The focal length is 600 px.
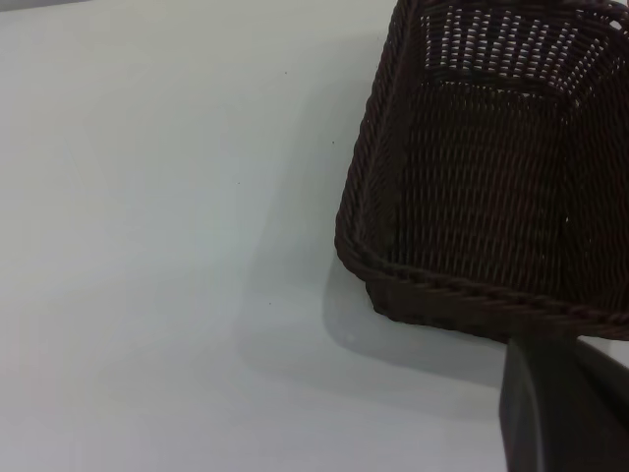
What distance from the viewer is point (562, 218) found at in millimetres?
483

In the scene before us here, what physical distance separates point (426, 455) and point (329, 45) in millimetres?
391

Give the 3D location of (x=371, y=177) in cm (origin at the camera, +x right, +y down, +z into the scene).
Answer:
(3.3, -4.4, 39.8)

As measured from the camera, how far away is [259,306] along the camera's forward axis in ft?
1.38

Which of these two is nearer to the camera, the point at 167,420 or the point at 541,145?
the point at 167,420

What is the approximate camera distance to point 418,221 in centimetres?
47.6

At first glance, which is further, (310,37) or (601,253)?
(310,37)

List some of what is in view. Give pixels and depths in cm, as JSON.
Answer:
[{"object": "black basket", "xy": [491, 187], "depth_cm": 49.6}]

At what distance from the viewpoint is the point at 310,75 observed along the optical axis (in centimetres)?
56.5

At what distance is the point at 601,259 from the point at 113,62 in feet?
1.46

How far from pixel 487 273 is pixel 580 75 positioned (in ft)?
0.72

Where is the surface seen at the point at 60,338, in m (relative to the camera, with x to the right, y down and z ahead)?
(-0.173, 0.063, 0.405)

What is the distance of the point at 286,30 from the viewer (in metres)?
0.59

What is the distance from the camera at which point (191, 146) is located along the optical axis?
0.51 metres

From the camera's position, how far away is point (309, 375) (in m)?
0.40

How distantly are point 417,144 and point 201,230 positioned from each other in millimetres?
199

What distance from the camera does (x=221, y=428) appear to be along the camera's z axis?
380mm

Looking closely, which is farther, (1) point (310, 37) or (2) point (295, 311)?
(1) point (310, 37)
